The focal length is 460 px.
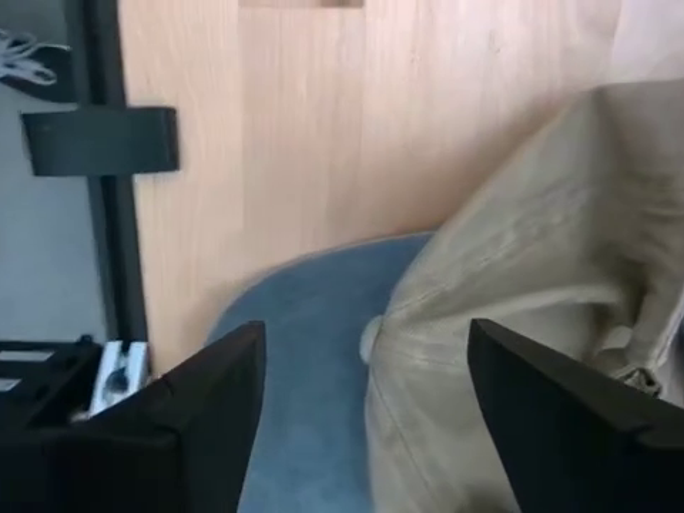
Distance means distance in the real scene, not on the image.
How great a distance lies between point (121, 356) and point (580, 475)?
181 mm

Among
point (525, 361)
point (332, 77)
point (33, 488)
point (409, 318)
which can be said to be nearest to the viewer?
point (33, 488)

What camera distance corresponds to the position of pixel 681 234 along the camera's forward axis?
144mm

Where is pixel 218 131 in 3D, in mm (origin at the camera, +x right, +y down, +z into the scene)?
(-47, -48, 173)

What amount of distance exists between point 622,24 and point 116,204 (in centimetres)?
20.3

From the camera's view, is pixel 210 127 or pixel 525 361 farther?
pixel 210 127

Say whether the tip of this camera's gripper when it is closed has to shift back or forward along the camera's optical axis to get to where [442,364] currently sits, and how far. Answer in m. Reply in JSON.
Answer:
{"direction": "forward", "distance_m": 0.040}

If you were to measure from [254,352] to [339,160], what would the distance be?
108mm

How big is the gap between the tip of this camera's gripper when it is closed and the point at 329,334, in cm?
6.0

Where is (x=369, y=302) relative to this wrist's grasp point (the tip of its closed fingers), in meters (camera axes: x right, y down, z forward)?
(0.005, -0.002, 0.059)

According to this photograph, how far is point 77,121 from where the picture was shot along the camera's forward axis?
0.516 feet

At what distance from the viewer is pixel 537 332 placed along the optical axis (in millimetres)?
160

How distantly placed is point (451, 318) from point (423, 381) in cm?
2.2

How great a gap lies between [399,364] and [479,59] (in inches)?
4.51

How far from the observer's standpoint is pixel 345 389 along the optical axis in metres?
0.17

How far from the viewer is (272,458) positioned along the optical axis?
0.17m

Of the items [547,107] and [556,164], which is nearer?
[556,164]

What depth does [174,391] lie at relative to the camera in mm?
68

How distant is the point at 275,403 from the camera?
0.17m

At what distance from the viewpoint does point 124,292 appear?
19.0 centimetres

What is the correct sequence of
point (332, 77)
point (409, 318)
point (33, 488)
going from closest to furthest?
point (33, 488) → point (409, 318) → point (332, 77)

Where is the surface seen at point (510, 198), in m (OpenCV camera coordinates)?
(0.055, -0.019, 0.152)

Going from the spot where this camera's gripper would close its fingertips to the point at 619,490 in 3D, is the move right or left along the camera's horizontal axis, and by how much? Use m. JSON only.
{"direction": "right", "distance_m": 0.031}

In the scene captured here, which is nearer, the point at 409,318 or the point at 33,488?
the point at 33,488

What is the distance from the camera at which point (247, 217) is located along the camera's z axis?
0.601 ft

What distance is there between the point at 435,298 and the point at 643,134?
0.08 metres

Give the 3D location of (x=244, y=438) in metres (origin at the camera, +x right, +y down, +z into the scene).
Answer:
(-0.018, 0.034, 0.085)
